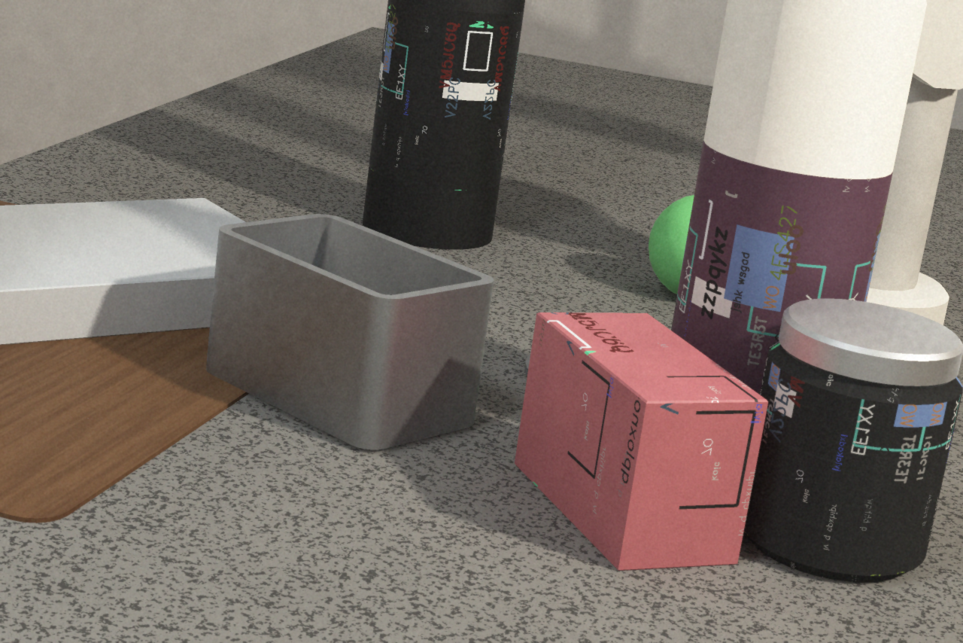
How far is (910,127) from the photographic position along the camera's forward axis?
1090 millimetres

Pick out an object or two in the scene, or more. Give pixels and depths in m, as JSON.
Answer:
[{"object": "box", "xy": [639, 440], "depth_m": 0.751}]

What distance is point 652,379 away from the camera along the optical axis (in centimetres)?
77.4

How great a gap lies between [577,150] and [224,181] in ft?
1.212

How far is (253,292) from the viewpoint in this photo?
891mm

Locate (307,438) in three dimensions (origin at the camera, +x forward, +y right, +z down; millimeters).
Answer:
(863, -81, 54)

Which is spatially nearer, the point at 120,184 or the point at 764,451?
the point at 764,451

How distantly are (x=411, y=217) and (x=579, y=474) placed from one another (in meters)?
0.431

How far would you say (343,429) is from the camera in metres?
0.859

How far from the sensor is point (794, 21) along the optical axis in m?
0.805

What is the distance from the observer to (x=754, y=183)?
82.9 cm

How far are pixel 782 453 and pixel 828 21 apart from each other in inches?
7.37

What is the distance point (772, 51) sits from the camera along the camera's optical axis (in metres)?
0.813

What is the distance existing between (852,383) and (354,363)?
0.745 ft

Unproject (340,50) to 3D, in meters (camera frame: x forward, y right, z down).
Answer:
(1.874, -0.142, -0.274)

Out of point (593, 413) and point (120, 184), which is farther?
point (120, 184)

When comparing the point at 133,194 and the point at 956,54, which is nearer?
the point at 956,54

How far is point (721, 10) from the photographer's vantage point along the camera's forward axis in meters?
4.717
